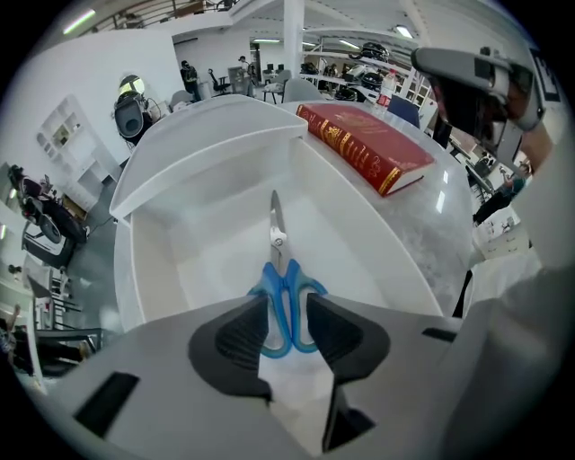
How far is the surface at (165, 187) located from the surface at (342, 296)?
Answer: Around 6.7 inches.
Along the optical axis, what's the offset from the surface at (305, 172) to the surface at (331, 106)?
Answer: Around 5.0 inches.
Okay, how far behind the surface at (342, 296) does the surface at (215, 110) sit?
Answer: Around 1.1 inches.
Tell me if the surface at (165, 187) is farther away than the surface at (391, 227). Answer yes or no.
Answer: No.
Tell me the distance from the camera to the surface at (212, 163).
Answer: Around 3.6 inches.
